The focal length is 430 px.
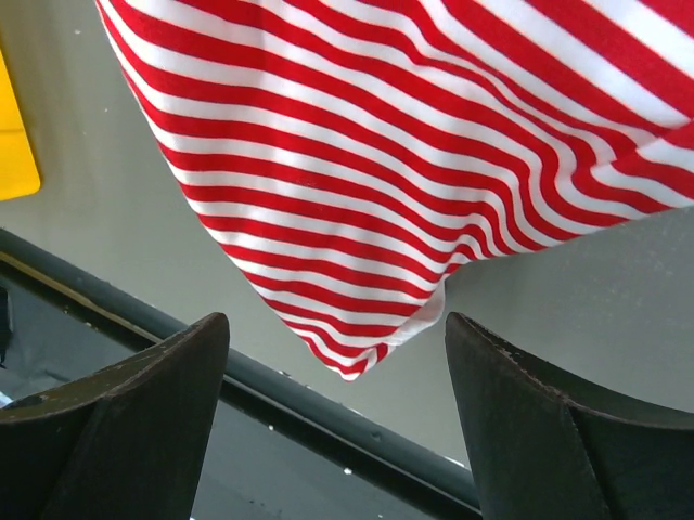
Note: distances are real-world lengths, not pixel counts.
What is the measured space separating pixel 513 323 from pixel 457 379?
66mm

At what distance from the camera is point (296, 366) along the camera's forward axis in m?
0.239

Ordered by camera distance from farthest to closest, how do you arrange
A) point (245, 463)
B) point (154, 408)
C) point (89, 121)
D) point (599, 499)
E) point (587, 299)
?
point (245, 463) > point (89, 121) > point (587, 299) > point (154, 408) > point (599, 499)

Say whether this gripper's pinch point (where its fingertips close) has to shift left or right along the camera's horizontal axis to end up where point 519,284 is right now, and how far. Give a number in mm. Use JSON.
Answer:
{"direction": "right", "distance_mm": 77}

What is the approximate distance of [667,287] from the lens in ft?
0.524

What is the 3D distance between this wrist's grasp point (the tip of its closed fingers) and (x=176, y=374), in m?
0.061

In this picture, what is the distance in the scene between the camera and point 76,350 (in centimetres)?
30.5

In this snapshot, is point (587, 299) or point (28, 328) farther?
point (28, 328)

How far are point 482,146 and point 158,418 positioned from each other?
108 mm

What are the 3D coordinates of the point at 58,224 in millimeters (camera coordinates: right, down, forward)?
(-190, -26, 276)

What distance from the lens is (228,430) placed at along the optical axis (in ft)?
0.892

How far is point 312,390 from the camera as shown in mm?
250

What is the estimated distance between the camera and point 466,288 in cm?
18.9

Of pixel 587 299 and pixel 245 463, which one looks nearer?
pixel 587 299

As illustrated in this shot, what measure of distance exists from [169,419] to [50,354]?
11.32 inches

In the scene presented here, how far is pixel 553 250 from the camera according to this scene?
0.560 feet

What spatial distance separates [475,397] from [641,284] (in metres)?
0.097

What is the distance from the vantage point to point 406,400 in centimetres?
21.9

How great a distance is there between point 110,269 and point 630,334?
286mm

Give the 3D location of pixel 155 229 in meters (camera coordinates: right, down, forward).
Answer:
(-0.111, -0.020, 0.246)

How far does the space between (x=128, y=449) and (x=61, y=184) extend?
0.802 feet

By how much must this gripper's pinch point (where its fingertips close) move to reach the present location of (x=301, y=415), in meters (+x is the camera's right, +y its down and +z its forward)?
(-0.024, 0.074, 0.115)

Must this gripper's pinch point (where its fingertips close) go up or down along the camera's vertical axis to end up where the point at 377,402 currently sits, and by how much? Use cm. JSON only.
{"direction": "down", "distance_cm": 5.4}

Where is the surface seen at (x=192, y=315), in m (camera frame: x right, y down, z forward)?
(-0.094, 0.032, 0.258)

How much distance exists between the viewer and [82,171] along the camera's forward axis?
252 millimetres

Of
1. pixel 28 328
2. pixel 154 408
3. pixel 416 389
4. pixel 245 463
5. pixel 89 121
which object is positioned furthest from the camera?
pixel 28 328
